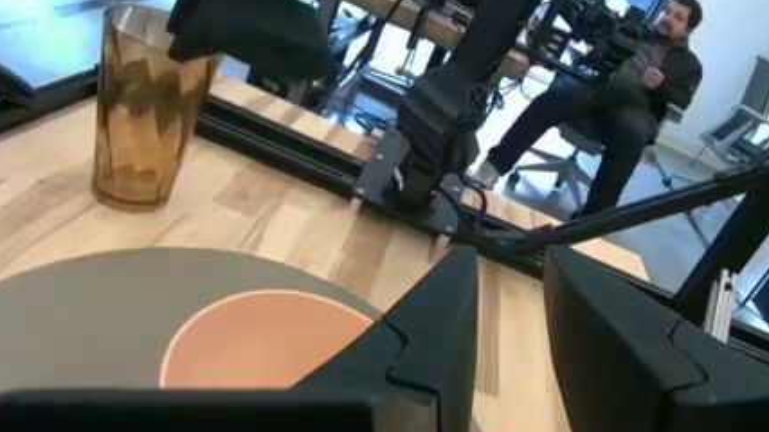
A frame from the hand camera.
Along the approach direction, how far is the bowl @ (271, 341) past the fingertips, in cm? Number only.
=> 22.4
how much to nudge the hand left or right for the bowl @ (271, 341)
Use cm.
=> left by 13.6
